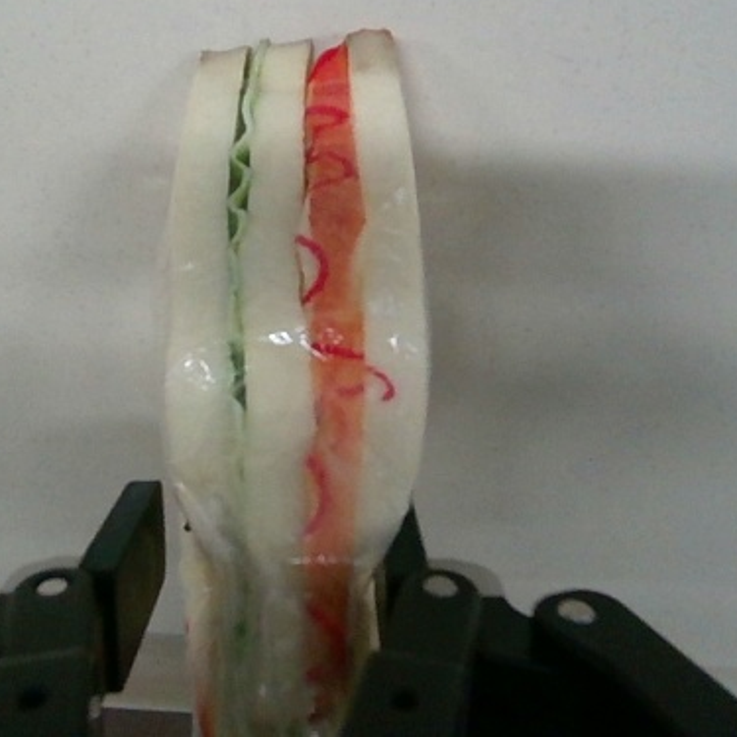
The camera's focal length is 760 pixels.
Input: In the direction the gripper is pointing, how far off is the tray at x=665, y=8 (inches)? Answer in JSON.
Output: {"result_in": 1.4}
Input: Lateral offset, tool tip to the tray (inches)? Answer in JSON. Count right as positive.
Output: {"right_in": 3.7}
Input: The tray: does the gripper go up or down in its camera picture to point straight at it? Answer in JSON.
Output: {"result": "up"}
